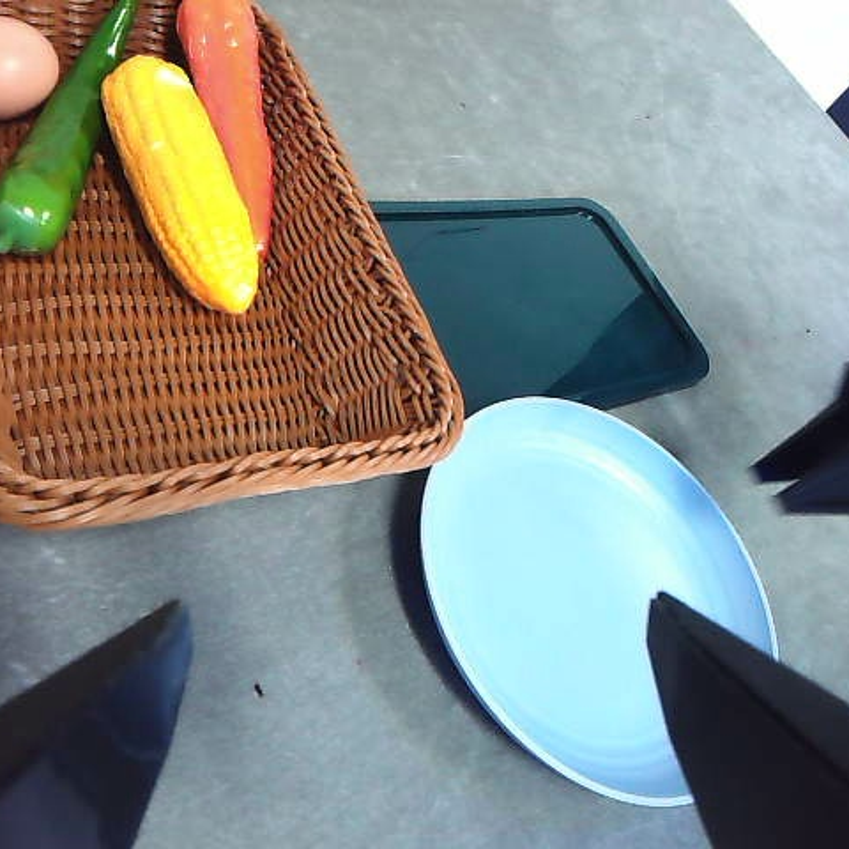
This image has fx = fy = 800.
Prompt: To move the corn farther from the middle of the picture, which way would it have to go, right or left?
A) left B) right
Response: A

Prompt: Going by the picture, should the light-blue plate at (559, 520) be shifted left or right to make it less off-centre?
A) left B) right
Response: A

Prompt: If this photo were mirrored left to right, would the part of the light-blue plate at (559, 520) end up on the right half?
A) no B) yes
Response: A

